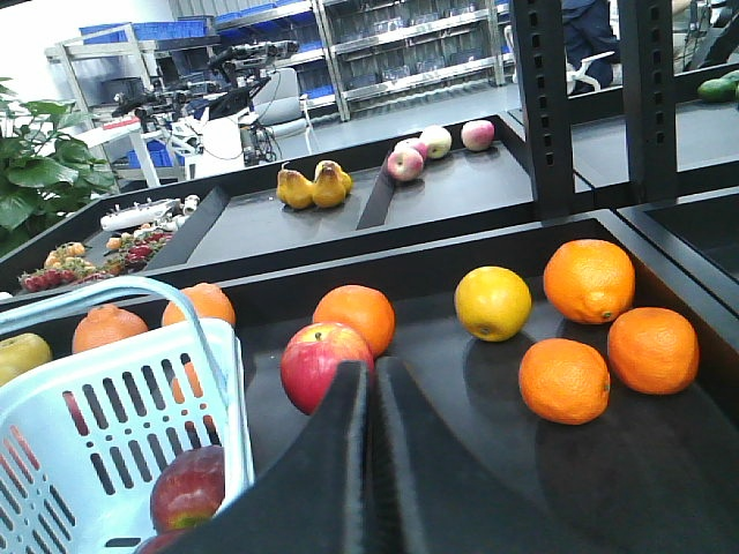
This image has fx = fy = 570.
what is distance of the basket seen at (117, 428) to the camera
53.4 centimeters

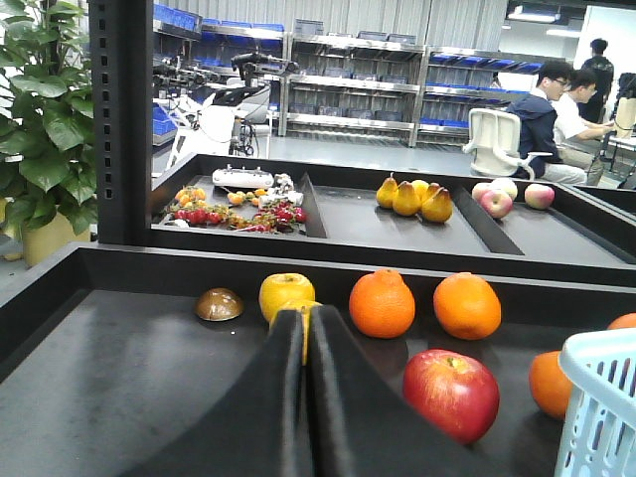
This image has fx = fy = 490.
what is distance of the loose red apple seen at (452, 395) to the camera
53.5 centimeters

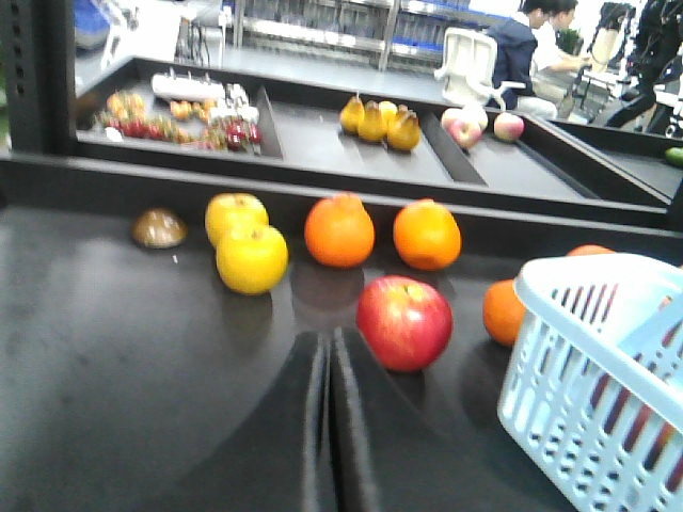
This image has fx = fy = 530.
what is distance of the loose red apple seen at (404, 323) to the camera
55.4 centimeters

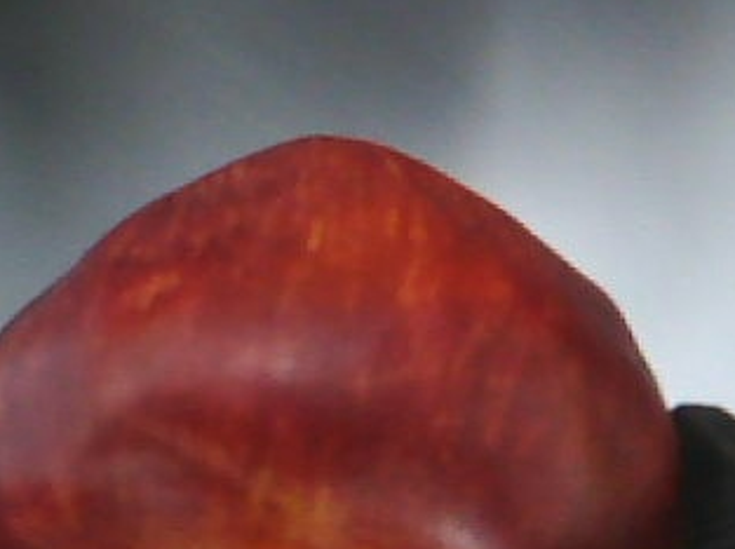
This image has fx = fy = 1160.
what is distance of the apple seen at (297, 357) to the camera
9.6 centimeters

